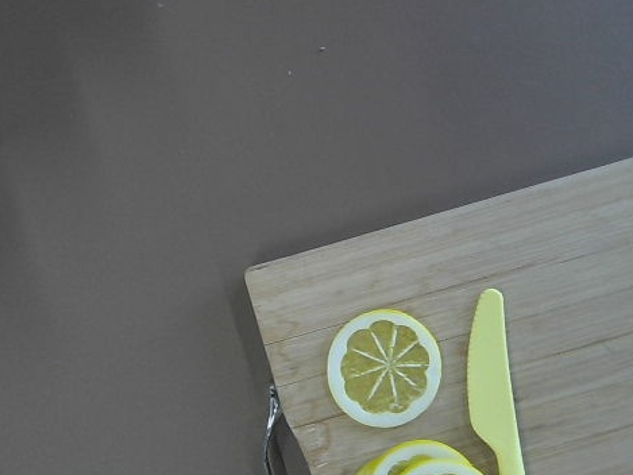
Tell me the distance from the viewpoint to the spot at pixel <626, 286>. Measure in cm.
About 32.2 centimetres
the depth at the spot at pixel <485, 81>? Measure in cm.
About 34.3 centimetres
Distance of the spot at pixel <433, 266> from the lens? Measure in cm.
About 32.3 centimetres
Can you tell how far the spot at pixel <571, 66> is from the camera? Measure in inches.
About 13.5 inches
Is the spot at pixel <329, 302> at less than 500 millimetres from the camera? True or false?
True
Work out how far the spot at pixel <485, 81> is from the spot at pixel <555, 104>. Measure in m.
About 0.040 metres
